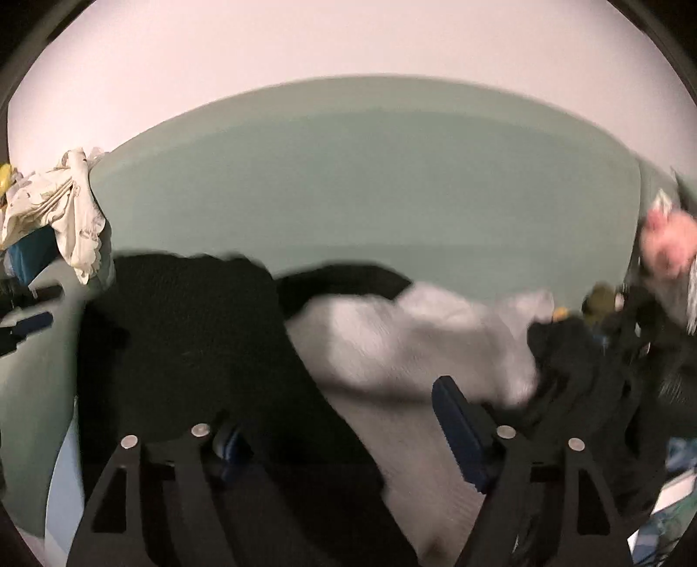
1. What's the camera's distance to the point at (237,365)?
13.3 centimetres.
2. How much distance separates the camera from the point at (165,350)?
13.9 centimetres.
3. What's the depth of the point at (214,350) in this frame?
13.8 centimetres.
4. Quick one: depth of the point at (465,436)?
7.6 centimetres.
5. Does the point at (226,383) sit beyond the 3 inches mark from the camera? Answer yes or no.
Yes.
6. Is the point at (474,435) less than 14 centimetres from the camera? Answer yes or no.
Yes.
